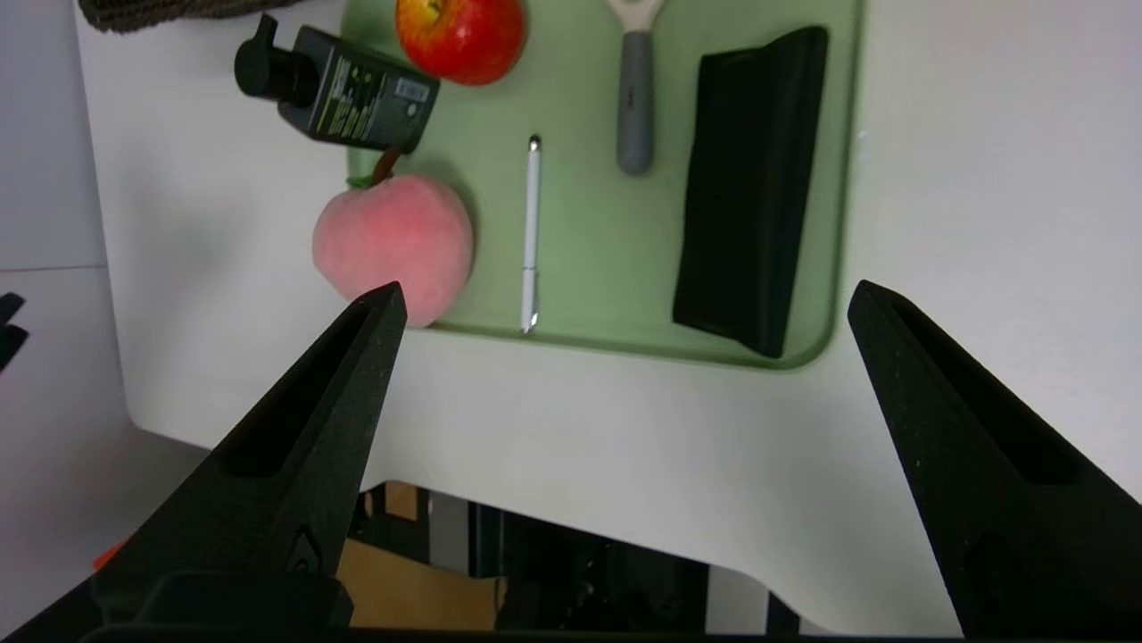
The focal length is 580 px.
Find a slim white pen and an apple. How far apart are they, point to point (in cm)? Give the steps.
Slim white pen: at (529, 315), depth ≈ 42.4 cm
Apple: at (461, 34), depth ≈ 35.0 cm
Gap across the image ≈ 17.2 cm
Depth gap = 42.4 - 35.0 = 7.4 cm
Total distance = √(gap across the image² + depth gap²) = √(17.2² + 7.4²) = 18.7 cm
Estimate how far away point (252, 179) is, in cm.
54.9
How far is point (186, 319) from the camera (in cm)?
61.2
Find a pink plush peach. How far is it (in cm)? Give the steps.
Pixel: (394, 226)
Opposite edges: (323, 209), (467, 274)
Size in the image = √((467 - 323)² + (274 - 209)²) = 158 px
True size ≈ 10.6 cm
Distance from the camera = focal length · true size / size in the image = 580 · 10.6 / 158 = 38.9 cm
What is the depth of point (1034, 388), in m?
0.30
